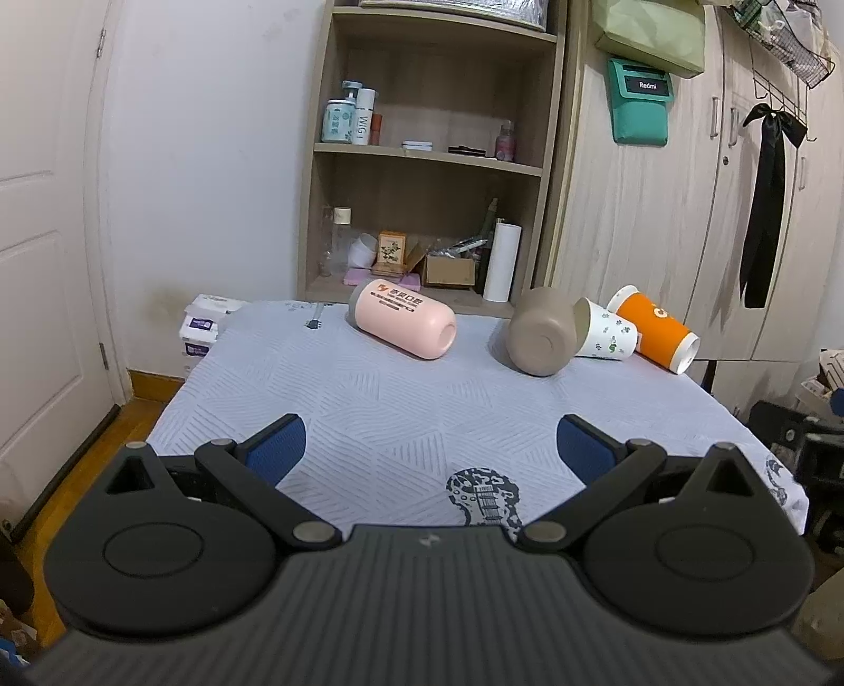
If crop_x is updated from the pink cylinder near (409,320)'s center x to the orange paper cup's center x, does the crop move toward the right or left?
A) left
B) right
B
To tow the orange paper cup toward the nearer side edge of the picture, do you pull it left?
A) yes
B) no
B
